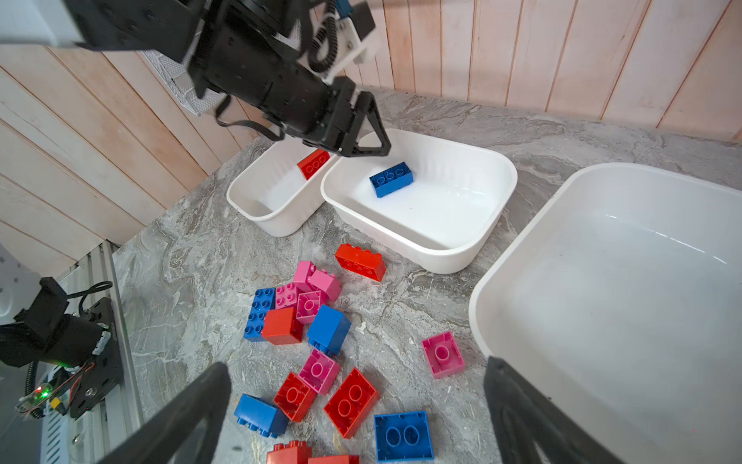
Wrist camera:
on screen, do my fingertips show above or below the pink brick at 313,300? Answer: In the photo, the fingertips are below the pink brick at 313,300.
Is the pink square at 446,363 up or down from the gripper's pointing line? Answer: Shift down.
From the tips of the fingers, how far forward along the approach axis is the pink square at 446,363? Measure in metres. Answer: Roughly 0.107 m ahead of the tips.
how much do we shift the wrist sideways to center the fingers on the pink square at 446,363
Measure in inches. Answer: 3.7 in right, more or less.
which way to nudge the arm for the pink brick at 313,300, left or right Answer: Easy: left.
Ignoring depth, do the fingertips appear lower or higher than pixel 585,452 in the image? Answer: In the image, the fingertips appear higher than pixel 585,452.
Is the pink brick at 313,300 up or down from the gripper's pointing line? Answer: You'd move down.
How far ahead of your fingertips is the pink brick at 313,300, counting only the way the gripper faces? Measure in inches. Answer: I'd say 8.0 in.
